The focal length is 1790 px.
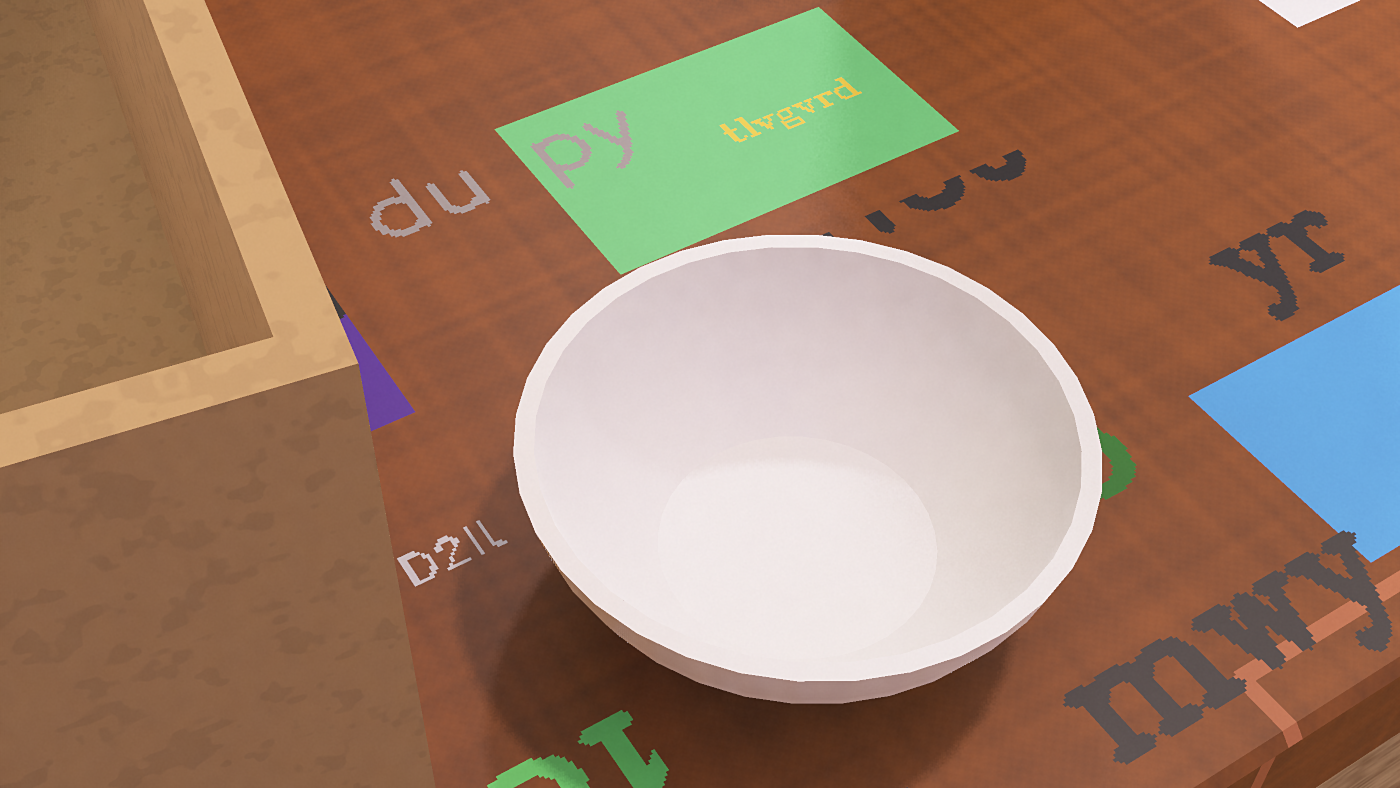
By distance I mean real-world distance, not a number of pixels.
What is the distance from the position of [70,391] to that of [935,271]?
14.8cm

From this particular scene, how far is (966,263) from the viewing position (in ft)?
1.100

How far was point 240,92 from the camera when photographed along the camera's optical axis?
17.5cm

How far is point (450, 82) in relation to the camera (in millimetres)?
369

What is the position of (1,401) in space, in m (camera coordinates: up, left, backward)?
(-0.001, 0.118, -0.304)

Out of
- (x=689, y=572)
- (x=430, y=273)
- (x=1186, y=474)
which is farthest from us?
(x=430, y=273)

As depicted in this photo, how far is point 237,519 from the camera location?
15.9 cm

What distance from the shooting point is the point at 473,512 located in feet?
0.963

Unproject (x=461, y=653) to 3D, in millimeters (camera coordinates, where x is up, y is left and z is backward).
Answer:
(-40, 37, -275)

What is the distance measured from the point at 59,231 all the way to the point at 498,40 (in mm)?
100

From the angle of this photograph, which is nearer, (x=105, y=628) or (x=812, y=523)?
(x=105, y=628)

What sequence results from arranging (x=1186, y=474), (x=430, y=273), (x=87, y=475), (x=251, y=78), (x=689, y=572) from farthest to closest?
(x=251, y=78) → (x=430, y=273) → (x=1186, y=474) → (x=689, y=572) → (x=87, y=475)

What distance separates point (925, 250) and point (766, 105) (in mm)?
51

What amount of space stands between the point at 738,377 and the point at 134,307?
11.0 cm

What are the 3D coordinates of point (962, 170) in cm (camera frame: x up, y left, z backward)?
(4.4, -5.2, -35.3)

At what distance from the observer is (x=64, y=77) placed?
36.3 centimetres

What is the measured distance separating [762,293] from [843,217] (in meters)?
0.052

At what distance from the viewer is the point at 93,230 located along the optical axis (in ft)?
1.092

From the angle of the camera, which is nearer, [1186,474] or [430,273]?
[1186,474]

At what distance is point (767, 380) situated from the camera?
30.1cm

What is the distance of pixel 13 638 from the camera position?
0.158 m

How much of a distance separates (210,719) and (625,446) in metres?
0.120

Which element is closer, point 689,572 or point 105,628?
point 105,628
